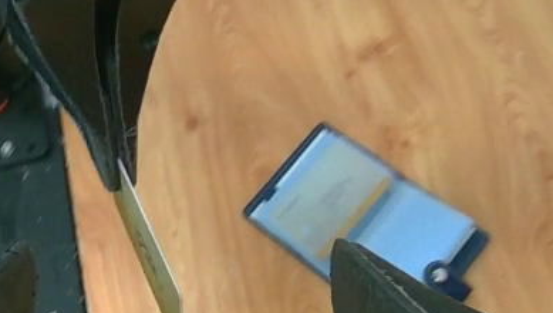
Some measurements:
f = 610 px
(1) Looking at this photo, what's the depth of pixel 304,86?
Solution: Approx. 54.2 cm
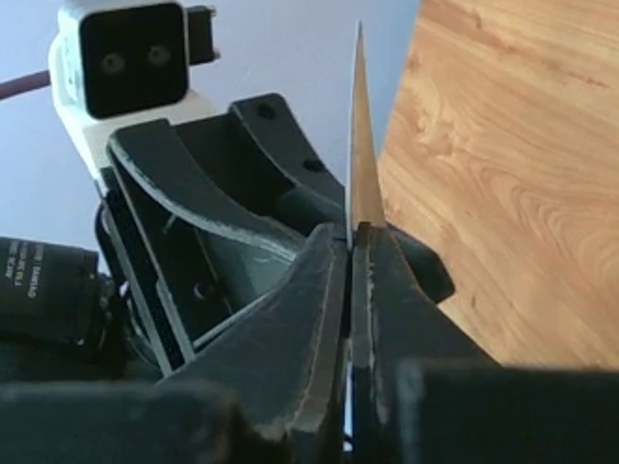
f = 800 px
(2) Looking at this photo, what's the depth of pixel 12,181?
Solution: Approx. 70.0 cm
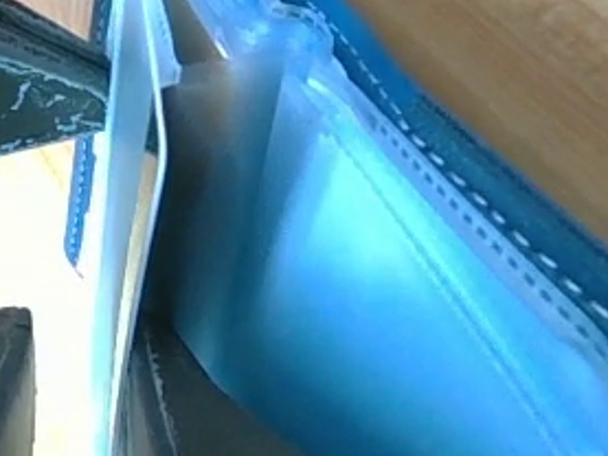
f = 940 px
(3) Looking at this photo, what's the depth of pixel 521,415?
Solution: Approx. 12.4 cm
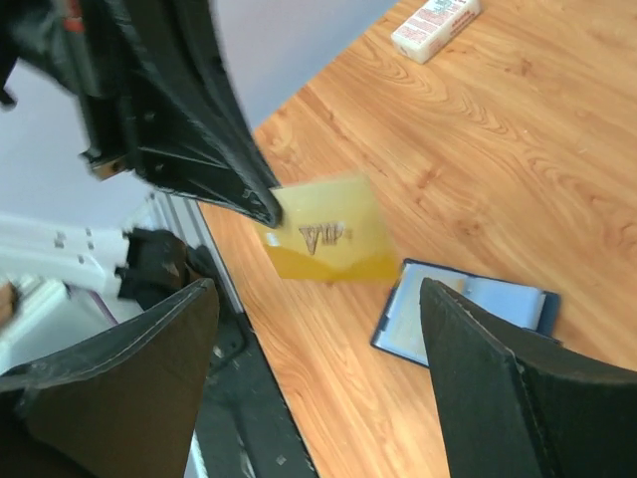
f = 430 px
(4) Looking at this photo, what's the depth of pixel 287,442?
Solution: Approx. 44.5 cm
